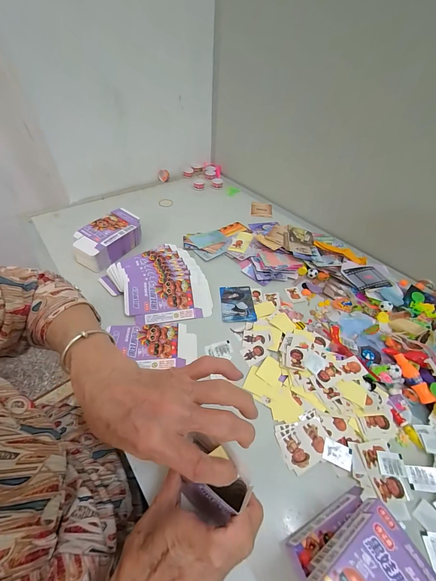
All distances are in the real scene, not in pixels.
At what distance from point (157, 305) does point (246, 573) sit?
0.343 meters

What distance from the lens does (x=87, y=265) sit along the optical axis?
19.17 inches

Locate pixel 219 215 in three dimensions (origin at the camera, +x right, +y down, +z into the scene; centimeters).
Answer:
(0.6, -24.1, 75.8)

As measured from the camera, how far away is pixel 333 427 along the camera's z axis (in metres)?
0.308

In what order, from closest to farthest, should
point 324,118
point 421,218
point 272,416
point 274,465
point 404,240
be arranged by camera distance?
point 274,465 < point 272,416 < point 324,118 < point 421,218 < point 404,240

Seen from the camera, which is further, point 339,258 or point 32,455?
point 339,258

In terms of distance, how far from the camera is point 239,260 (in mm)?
534

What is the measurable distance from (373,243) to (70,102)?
0.802 m

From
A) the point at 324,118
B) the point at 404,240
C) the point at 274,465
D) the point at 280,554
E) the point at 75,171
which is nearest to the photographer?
the point at 280,554

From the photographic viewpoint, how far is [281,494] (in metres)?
0.267

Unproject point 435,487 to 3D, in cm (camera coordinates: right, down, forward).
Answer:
(25.1, 22.7, 27.2)

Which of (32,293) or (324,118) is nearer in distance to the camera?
(32,293)

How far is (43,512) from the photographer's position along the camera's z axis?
202mm

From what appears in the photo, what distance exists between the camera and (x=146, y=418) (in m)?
0.172

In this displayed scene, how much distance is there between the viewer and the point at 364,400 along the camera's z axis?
32.3cm

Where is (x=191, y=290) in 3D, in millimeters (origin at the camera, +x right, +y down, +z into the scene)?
(-49, 0, 441)

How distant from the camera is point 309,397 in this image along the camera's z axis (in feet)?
1.089

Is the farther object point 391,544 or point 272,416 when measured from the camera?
point 272,416

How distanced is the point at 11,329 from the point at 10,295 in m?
0.039

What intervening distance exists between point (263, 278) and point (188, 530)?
397mm

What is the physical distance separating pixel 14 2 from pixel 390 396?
90.4 cm

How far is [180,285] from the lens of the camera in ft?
1.448
